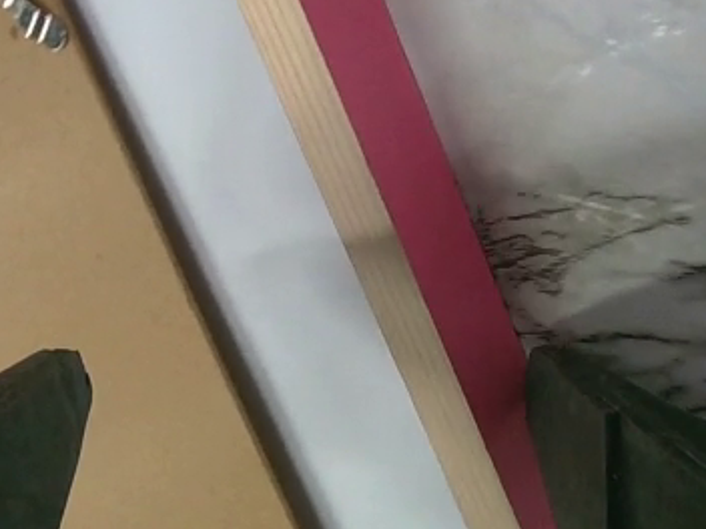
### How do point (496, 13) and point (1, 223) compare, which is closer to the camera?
point (496, 13)

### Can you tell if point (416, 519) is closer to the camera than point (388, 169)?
no

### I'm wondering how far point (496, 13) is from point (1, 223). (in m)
0.163

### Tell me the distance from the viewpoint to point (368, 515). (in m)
0.215

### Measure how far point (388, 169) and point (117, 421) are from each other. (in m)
0.137

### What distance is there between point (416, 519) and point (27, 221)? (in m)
0.135

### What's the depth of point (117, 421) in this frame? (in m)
0.234

